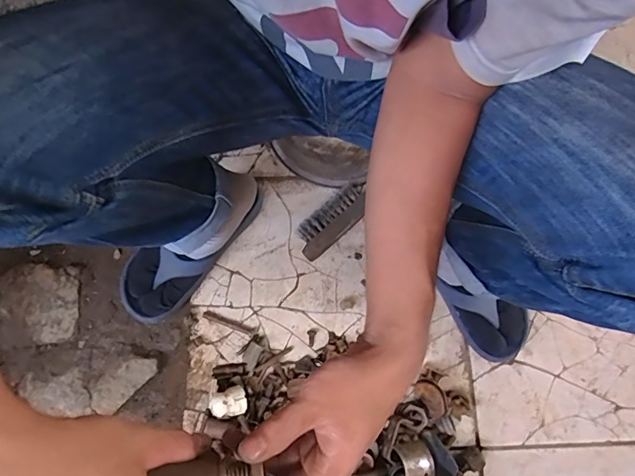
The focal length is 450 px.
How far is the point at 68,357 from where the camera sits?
2.034ft

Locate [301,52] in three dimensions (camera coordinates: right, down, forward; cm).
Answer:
(-1.5, -16.9, 41.7)

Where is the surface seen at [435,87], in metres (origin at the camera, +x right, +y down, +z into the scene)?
(0.091, -0.115, 0.349)

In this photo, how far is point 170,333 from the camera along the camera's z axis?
0.649 m

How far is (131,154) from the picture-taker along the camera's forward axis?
1.066 ft

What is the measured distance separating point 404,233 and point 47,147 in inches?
9.47

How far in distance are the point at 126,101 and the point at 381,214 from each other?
0.649 ft

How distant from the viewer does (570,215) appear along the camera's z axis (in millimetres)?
279

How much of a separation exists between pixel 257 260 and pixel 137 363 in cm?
21.8

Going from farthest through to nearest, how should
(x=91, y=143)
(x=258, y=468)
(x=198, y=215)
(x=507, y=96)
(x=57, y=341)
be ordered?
(x=57, y=341)
(x=198, y=215)
(x=507, y=96)
(x=91, y=143)
(x=258, y=468)

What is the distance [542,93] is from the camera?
12.51 inches

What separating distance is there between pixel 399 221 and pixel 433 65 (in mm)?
121

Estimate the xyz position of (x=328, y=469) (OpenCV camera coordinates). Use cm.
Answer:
(0.7, 14.5, 28.2)

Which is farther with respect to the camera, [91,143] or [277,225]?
[277,225]

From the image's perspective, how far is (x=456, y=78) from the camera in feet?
1.132

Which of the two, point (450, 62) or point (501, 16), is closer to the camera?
point (501, 16)

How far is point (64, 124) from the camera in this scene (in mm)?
279

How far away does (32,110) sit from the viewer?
0.873 ft

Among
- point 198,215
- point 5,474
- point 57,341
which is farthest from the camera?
point 57,341

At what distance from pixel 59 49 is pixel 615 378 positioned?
75.2 centimetres

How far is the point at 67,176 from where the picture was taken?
289 millimetres

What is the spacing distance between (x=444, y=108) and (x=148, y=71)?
22.1cm

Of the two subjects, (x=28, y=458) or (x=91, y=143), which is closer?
(x=28, y=458)
